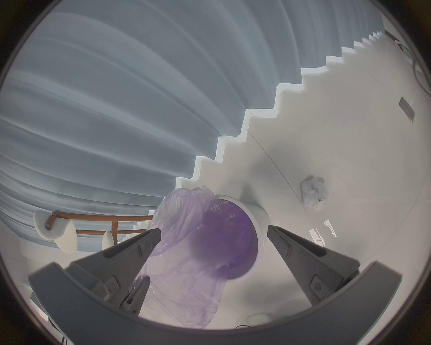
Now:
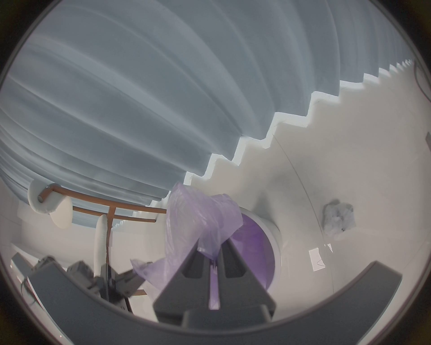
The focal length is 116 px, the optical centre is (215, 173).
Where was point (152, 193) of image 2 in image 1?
[148, 203]
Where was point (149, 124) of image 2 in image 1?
[135, 140]
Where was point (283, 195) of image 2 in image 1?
[263, 181]
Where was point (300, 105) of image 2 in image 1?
[265, 100]
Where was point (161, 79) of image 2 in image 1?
[140, 101]
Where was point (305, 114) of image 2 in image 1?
[272, 107]
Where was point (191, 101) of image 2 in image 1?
[169, 115]
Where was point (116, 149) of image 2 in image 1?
[108, 167]
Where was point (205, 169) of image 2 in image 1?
[193, 171]
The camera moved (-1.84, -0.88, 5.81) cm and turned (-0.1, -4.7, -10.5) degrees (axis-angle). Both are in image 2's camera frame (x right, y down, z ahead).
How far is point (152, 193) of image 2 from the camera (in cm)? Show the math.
Same point in image 1: (148, 203)
Lens distortion: too large to triangulate
Estimated depth ≈ 70.1 cm
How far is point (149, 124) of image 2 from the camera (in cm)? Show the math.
Same point in image 1: (135, 140)
Lens distortion: too large to triangulate
Estimated depth ≈ 37.2 cm
